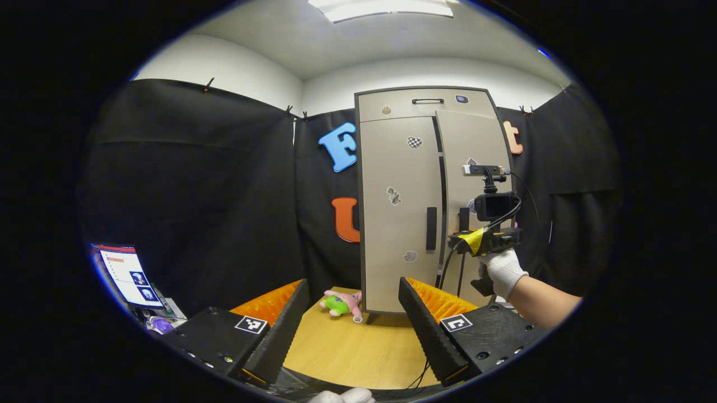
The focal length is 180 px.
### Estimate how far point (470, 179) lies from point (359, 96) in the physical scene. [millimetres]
Roughly 516 millimetres.

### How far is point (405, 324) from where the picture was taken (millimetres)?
It's about 626 millimetres away.

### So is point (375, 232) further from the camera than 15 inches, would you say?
Yes

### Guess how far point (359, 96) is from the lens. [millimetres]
That's 567 millimetres.

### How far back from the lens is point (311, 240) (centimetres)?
It's about 113.4 centimetres away.

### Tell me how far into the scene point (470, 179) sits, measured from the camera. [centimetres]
It's 46.6 centimetres away.

